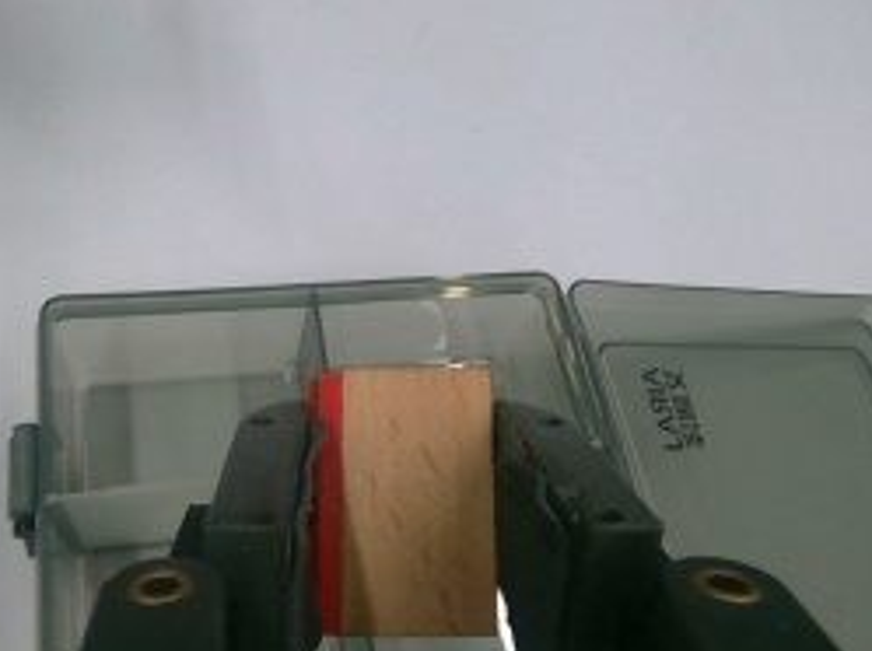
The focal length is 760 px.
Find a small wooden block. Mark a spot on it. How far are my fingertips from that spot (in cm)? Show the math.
Where the fingertips would meet: at (395, 457), depth ≈ 11.2 cm
Small wooden block: at (404, 502), depth ≈ 8.6 cm
Ahead = object depth - fingertip depth = 8.6 - 11.2 = -2.6 cm
Right of the fingertips ≈ -0.1 cm
Down from the fingertips ≈ 0.4 cm
Total distance = √(ahead² + right² + down²) = √((-2.6)² + (-0.1)² + 0.4²) = 2.6 cm
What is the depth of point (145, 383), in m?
0.22
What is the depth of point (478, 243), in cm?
25.7
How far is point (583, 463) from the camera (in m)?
0.08
